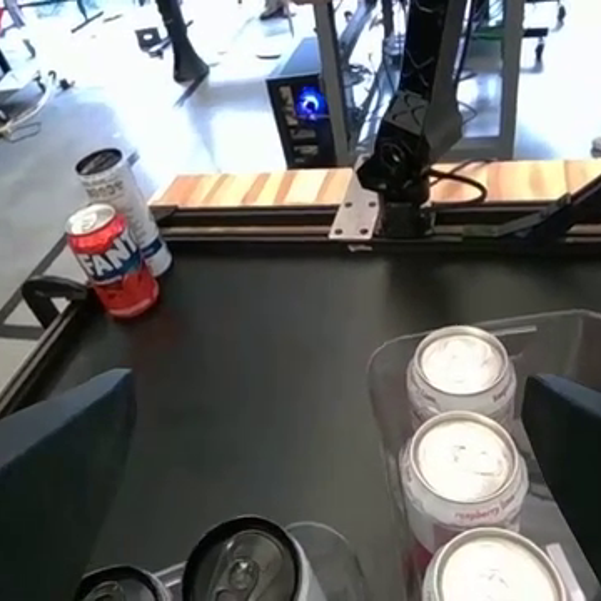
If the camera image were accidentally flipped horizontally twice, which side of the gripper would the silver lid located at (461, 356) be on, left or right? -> right
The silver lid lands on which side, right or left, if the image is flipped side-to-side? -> left
